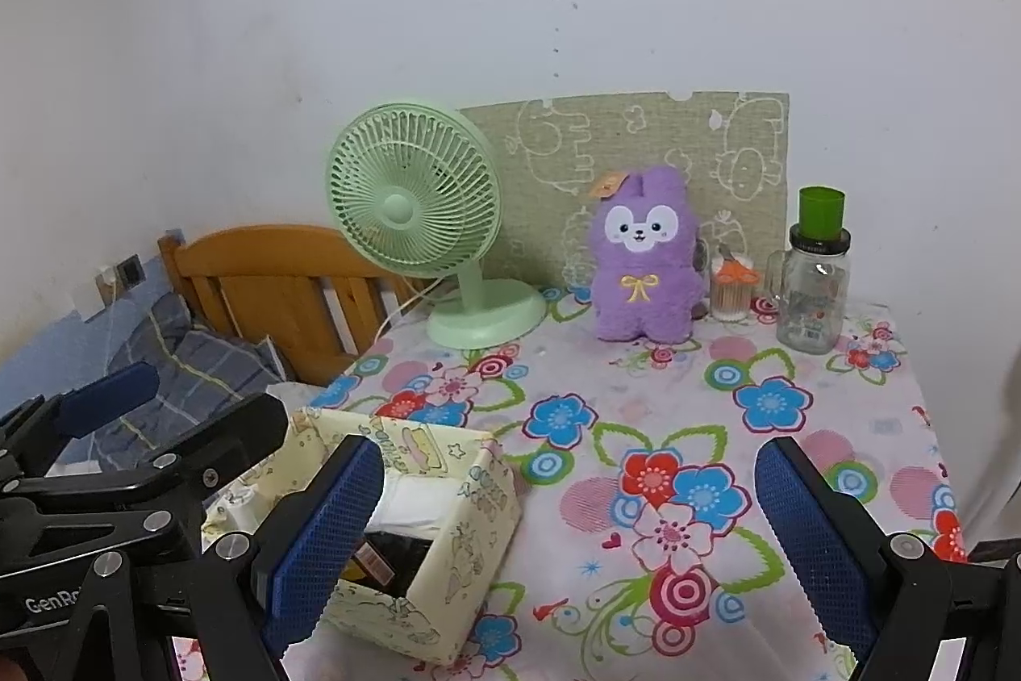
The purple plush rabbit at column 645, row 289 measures 11.9cm across.
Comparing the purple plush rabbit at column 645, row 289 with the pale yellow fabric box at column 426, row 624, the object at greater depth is the purple plush rabbit.
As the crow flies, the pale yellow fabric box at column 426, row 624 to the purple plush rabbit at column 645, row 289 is 43.5cm.
